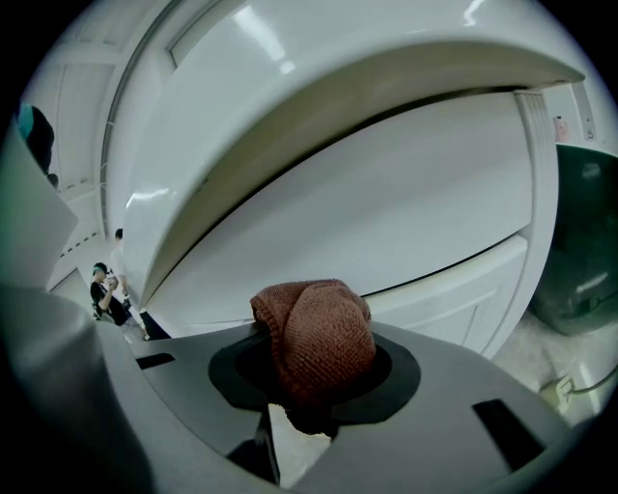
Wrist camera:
The white sink cabinet at <386, 223> appears at a camera distance of 6.4cm.
The spot at pixel <395, 266> has a depth from the camera of 7.8cm.
The 3D distance between the spot at pixel <376, 229> and the white sink cabinet at <386, 223> comes to 0.6cm.
Seen from the camera, the spot at pixel <243, 279> lies at a depth of 10.6cm.
